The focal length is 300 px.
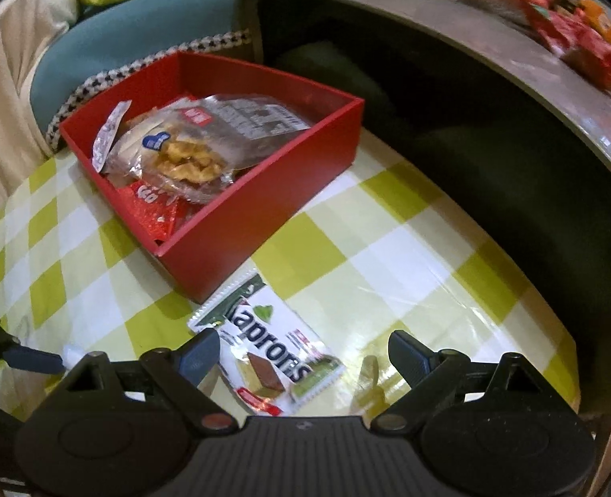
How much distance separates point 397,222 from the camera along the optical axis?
0.23 metres

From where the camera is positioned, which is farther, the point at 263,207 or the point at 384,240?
the point at 384,240

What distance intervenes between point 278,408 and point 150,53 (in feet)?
1.40

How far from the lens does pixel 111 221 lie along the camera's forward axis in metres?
0.24

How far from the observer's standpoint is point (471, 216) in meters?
0.23

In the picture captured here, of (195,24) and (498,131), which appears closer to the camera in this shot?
(498,131)

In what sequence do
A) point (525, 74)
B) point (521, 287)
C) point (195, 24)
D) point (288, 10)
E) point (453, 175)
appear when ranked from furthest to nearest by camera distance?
point (195, 24), point (288, 10), point (453, 175), point (521, 287), point (525, 74)

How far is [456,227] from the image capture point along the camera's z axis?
0.745ft

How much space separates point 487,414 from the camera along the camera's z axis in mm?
49

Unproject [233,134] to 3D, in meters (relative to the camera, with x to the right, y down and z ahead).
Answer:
(-0.046, -0.073, 0.177)

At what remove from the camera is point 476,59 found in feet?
0.44

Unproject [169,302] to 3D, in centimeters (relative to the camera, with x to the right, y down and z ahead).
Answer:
(-10.1, 3.9, 20.2)

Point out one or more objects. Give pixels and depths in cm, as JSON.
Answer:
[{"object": "box", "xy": [260, 210], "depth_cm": 19.2}]

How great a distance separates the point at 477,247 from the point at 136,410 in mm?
247

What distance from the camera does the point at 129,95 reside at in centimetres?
29.5

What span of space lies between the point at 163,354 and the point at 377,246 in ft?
0.56

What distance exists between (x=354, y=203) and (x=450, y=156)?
93mm

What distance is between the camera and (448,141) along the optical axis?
210 mm
